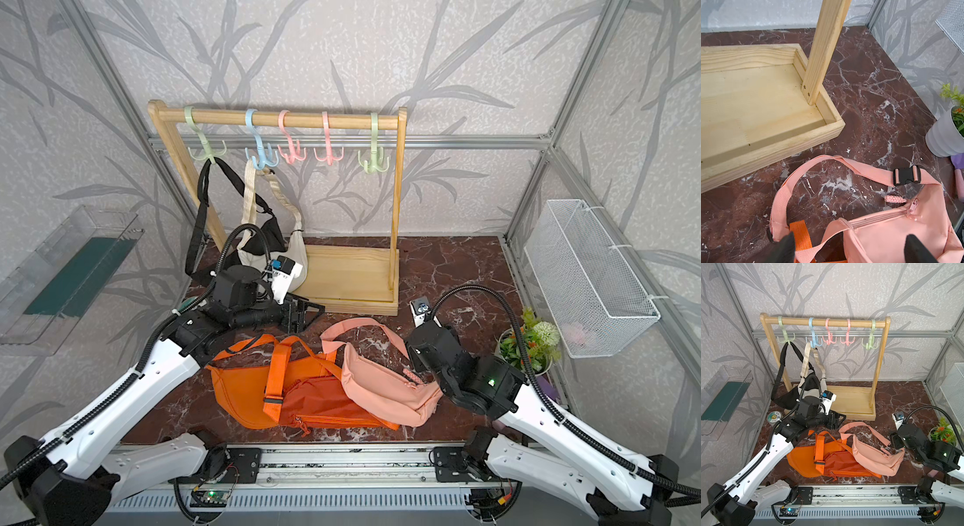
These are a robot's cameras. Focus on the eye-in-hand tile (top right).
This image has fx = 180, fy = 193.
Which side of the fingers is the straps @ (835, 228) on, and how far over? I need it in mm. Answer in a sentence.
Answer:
I'd say 20 mm to the left.
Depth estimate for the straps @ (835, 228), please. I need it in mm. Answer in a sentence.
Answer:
It's roughly 253 mm from the lens.
